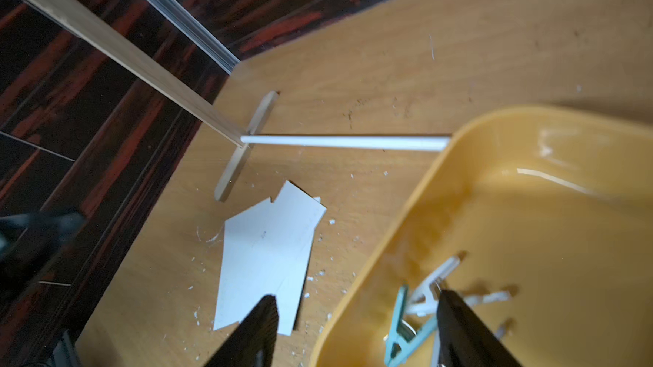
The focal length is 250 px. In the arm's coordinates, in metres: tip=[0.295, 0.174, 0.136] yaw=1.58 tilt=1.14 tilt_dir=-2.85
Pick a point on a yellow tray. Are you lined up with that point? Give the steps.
Yellow tray: at (564, 196)
Going straight down, the gripper lands at: (444, 327)
Error right in the picture ≈ 0.102 m
Error up in the picture ≈ 0.074 m
Picture right, in the arm's axes = (cos(yaw), sin(yaw)) = (cos(1.58), sin(1.58)) = (-0.009, 1.000)
Picture up, in the arm's axes = (-sin(yaw), cos(yaw)) = (-1.000, -0.009)
Move = error right × picture right + error up × picture up = 0.102 × (-0.009, 1.000) + 0.074 × (-1.000, -0.009) = (-0.075, 0.101) m
Target = tip + move = (0.295, 0.174) + (-0.075, 0.101) = (0.220, 0.275) m
Distance to move = √((-0.075)² + 0.101²) = 0.126 m
Lined up (within 0.02 m)? 0.126 ≥ 0.02, so no
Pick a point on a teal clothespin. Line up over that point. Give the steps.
Teal clothespin: at (404, 341)
Going straight down, the gripper lands at: (444, 327)
Error right in the picture ≈ -0.026 m
Error up in the picture ≈ -0.009 m
Picture right, in the arm's axes = (cos(yaw), sin(yaw)) = (cos(1.58), sin(1.58)) = (-0.009, 1.000)
Picture up, in the arm's axes = (-sin(yaw), cos(yaw)) = (-1.000, -0.009)
Move = error right × picture right + error up × picture up = -0.026 × (-0.009, 1.000) + (-0.009) × (-1.000, -0.009) = (0.009, -0.026) m
Target = tip + move = (0.295, 0.174) + (0.009, -0.026) = (0.304, 0.148) m
Distance to move = √(0.009² + (-0.026)²) = 0.028 m
Already lined up (within 0.02 m)? 0.028 ≥ 0.02, so no
